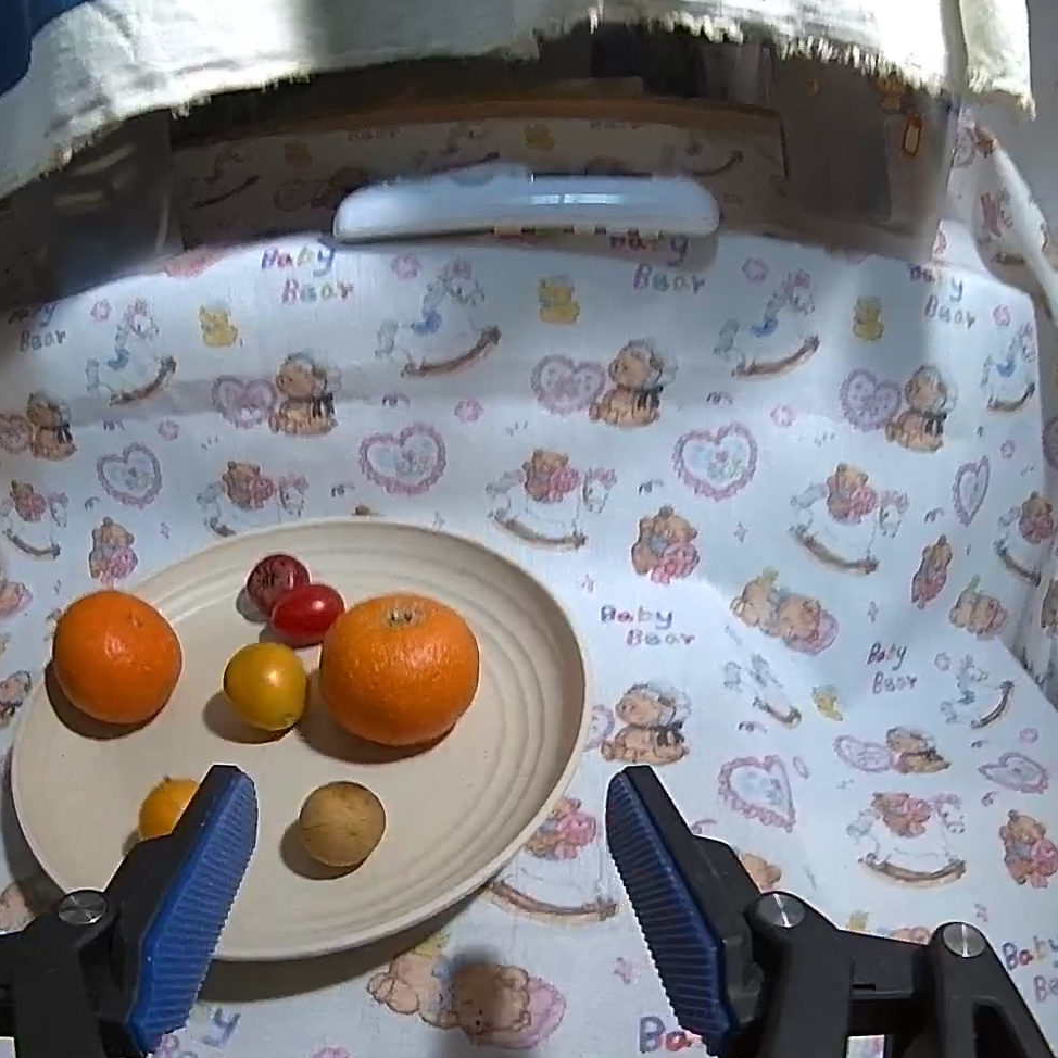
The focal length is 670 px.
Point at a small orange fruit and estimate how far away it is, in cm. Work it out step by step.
Location: (399, 671)
Endpoints: (319, 669), (479, 669)
Span in pixels = 479 − 319 = 160 px
True span ≈ 4.8 cm
Distance = focal length × true span ÷ span in pixels = 670 × 4.8 ÷ 160 = 20.1 cm
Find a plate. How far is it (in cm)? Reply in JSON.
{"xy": [465, 798], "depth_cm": 19.4}
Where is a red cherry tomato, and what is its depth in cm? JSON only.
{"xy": [302, 612], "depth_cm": 24.8}
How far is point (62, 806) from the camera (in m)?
0.184
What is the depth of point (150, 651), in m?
0.214
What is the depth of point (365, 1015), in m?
0.144
